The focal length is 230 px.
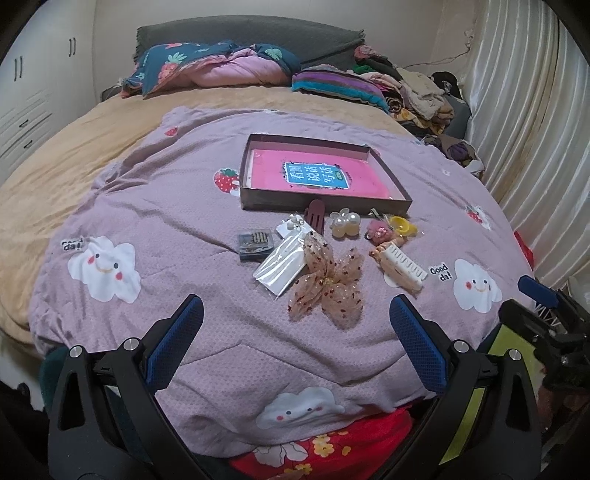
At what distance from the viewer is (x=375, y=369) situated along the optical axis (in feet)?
0.694

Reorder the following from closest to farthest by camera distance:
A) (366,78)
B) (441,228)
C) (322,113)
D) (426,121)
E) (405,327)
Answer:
(405,327) → (441,228) → (322,113) → (366,78) → (426,121)

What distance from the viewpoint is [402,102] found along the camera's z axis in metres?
1.468

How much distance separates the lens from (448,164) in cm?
67.2

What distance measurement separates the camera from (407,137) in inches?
32.22

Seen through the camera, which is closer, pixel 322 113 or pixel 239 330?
pixel 239 330

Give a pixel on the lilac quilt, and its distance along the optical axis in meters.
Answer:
(207, 229), 0.298 meters

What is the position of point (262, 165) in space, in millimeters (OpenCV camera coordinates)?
(-66, -143, 447)

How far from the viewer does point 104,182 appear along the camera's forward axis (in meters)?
0.328

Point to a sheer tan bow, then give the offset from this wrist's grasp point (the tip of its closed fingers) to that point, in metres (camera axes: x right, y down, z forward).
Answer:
(326, 283), offset (0.037, 0.019, 0.123)

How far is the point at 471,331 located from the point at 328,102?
1137mm

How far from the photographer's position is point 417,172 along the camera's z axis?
54.2 cm

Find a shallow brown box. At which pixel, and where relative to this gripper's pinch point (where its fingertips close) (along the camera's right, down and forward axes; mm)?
[278,201], offset (-24, -87, 211)

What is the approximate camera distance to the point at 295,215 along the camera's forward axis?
34.9cm

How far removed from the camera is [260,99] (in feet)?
2.922

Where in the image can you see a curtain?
[535, 129]

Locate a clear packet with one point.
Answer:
(282, 264)

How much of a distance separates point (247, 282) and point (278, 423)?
0.177 metres

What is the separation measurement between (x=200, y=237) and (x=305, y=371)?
21.4 centimetres

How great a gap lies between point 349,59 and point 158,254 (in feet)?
7.478

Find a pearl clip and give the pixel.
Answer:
(345, 223)

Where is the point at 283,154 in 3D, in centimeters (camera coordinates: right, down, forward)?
(-2.6, -18.5, 49.4)

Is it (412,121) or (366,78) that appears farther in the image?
(412,121)
